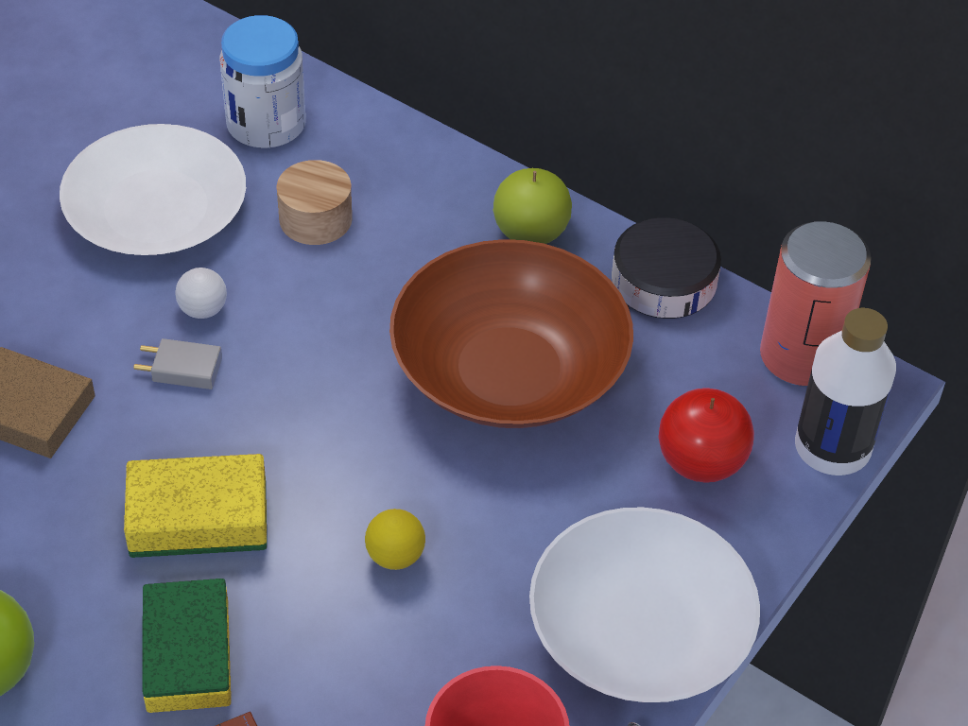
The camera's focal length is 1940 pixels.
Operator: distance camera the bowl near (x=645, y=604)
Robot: 1.36 meters
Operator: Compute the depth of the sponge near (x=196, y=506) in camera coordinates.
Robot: 1.37 meters
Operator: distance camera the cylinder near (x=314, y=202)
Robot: 1.56 meters
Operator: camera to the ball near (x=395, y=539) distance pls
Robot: 1.35 meters
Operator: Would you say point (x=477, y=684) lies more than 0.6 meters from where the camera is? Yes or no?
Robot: Yes
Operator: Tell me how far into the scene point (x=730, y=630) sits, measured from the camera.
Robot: 1.34 meters
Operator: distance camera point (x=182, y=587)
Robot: 1.33 meters
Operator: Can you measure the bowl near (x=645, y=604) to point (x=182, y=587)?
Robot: 0.32 meters
